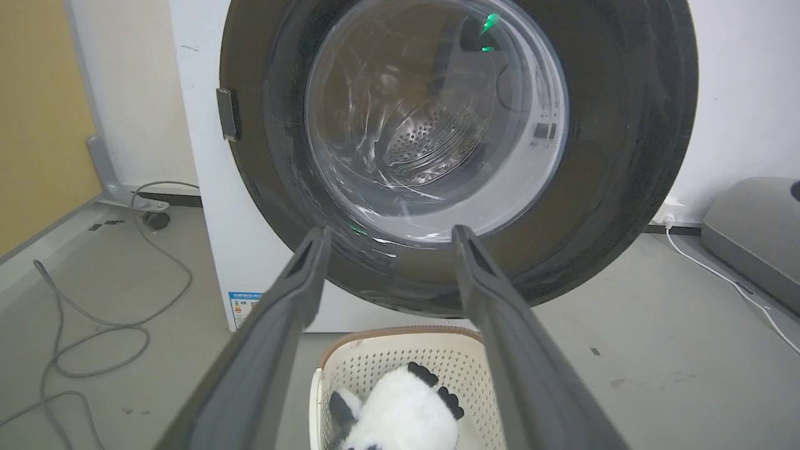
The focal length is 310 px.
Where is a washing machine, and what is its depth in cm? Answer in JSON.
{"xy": [398, 117], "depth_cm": 47.2}
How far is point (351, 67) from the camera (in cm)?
41.7
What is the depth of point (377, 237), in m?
0.489
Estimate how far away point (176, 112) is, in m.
0.880
